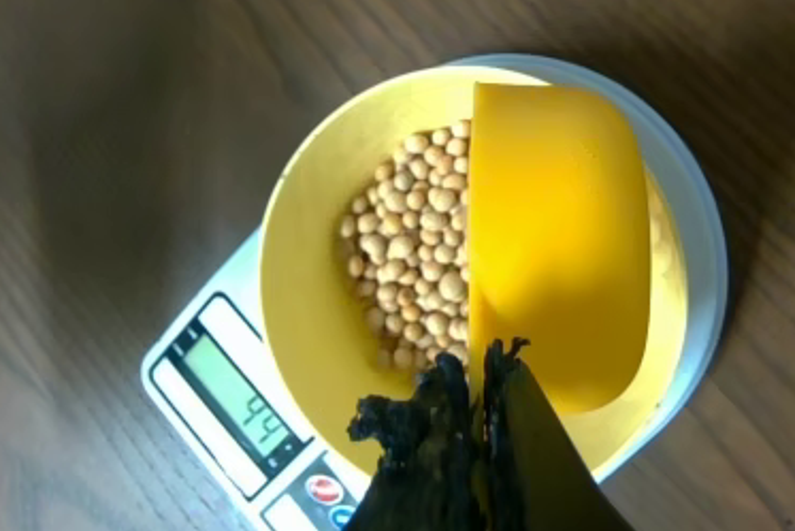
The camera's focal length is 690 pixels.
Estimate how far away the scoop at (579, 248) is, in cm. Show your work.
True size: about 3.1 cm
Edges: (469, 248), (649, 248)
Apparent size = 649 - 469 = 180 px
Distance = focal length * true size / apparent size = 690 * 3.1 / 180 = 11.9 cm
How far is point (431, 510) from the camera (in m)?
0.064
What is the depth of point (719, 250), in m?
0.222
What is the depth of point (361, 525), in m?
0.062
